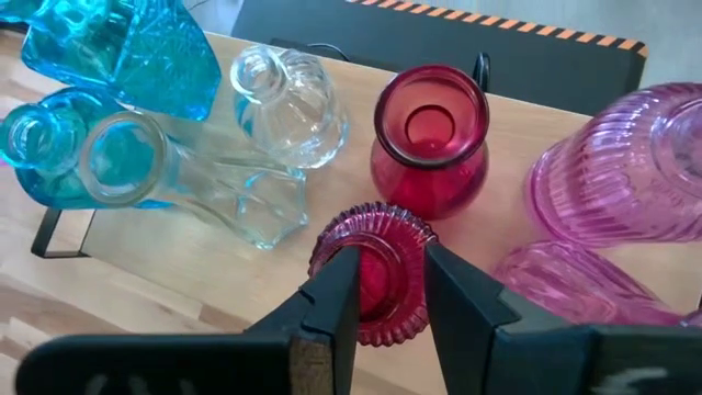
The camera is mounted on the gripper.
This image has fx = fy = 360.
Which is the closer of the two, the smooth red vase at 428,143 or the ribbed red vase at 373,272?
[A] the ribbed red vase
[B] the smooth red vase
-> [A] the ribbed red vase
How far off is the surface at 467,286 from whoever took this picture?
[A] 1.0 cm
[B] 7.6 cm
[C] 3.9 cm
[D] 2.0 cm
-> [B] 7.6 cm
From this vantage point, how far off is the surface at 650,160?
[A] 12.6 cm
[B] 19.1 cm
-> [A] 12.6 cm
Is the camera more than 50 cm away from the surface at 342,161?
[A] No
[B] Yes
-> [A] No
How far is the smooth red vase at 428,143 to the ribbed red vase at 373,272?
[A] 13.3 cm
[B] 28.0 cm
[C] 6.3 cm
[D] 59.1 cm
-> [C] 6.3 cm
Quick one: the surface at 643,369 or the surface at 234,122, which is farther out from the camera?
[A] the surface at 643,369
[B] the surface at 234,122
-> [B] the surface at 234,122
